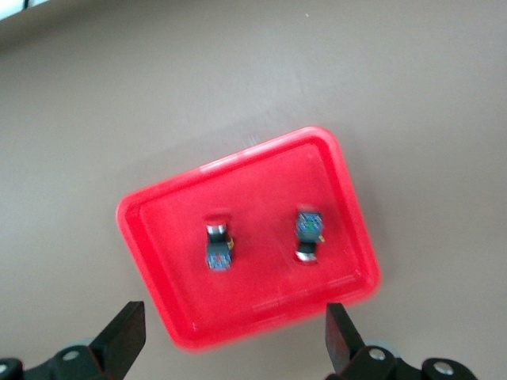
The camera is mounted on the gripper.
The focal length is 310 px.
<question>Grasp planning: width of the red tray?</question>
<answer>328mm.</answer>
